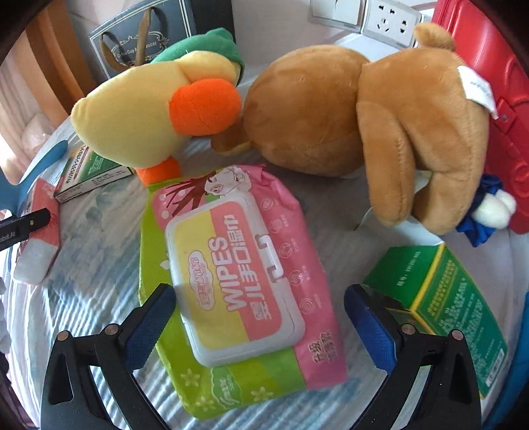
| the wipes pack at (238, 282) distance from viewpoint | 0.10 metres |
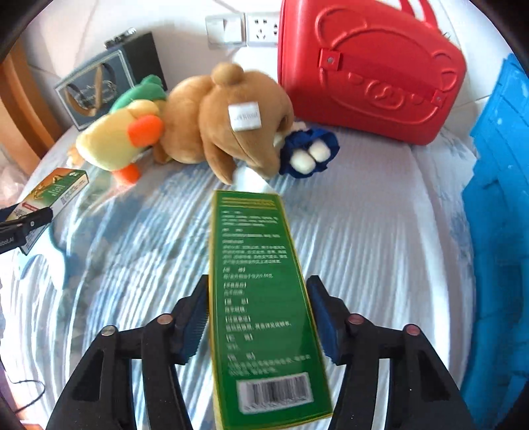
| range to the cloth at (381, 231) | 0.21 metres |
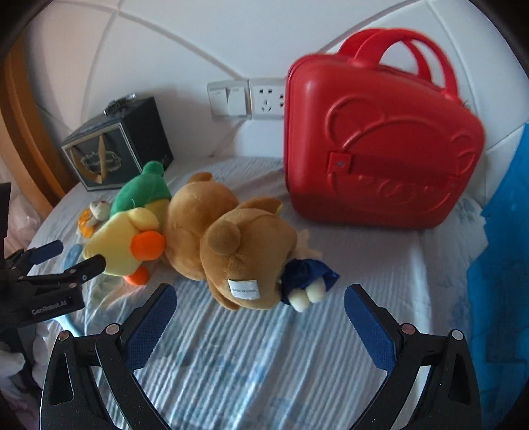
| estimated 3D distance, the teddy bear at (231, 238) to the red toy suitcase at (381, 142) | 0.18 metres |
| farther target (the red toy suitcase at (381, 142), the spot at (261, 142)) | The spot at (261, 142) |
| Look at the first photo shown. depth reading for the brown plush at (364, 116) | 0.08 metres |
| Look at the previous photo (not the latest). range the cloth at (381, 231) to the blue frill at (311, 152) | 0.12 metres |
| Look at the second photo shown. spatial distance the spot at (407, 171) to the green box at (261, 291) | 0.30 metres |
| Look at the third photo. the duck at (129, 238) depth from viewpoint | 0.21 metres |
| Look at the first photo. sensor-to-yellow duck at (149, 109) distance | 0.09 metres |
